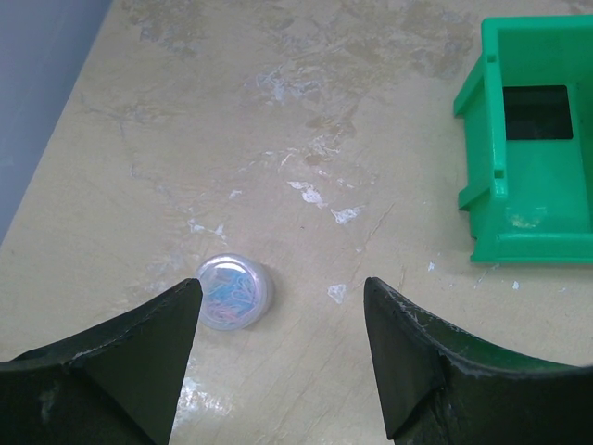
Am I right that the spot at pixel <528, 278> is closer to the camera than the spot at pixel <114, 108>, or not? Yes or no?
Answer: yes
I'd like the distance from the camera to the spot at pixel <198, 381>.
Answer: about 32 cm
Depth of the spot at pixel <194, 244> minus depth of the spot at pixel <474, 251>?
Answer: about 5 cm
How much distance separates the camera from the spot at pixel <492, 325>?
Answer: about 30 cm
Tell me the distance from the viewpoint to the spot at pixel <139, 22>.
Answer: about 40 cm
